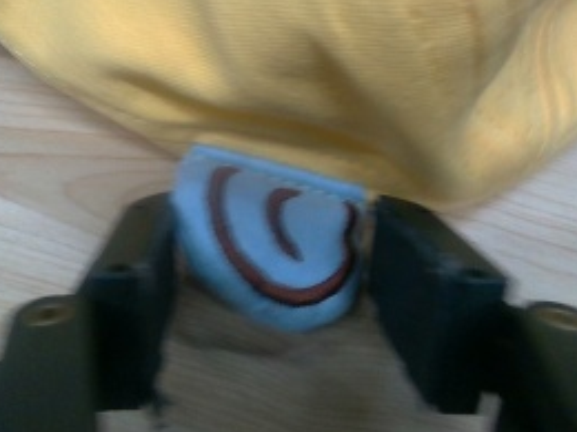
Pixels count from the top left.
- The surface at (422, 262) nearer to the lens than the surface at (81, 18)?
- Yes
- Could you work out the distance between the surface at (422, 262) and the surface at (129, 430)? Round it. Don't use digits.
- Seven centimetres
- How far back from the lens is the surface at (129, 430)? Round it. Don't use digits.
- Ten centimetres
